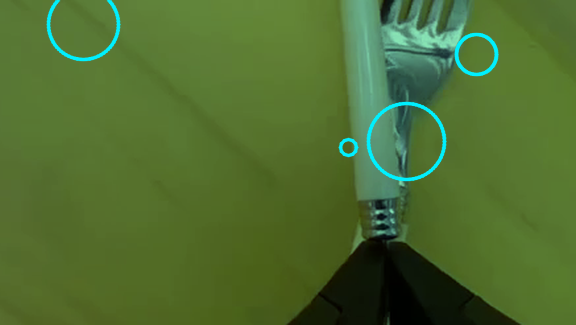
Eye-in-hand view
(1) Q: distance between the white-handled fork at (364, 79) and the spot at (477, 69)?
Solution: about 1.1 inches
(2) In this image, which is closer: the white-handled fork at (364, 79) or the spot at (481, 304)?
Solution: the spot at (481, 304)
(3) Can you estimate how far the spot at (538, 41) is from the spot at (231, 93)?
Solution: about 2.9 inches
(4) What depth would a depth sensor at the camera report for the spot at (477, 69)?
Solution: about 3.9 inches
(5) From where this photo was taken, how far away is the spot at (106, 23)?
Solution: about 4.1 inches
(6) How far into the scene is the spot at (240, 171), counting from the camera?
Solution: about 4.0 inches
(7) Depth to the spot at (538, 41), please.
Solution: about 3.9 inches
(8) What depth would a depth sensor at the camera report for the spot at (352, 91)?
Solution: about 3.8 inches
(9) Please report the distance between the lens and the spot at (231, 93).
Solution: about 4.1 inches
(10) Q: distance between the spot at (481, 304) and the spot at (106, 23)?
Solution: about 3.9 inches
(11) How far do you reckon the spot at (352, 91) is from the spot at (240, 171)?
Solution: about 1.3 inches
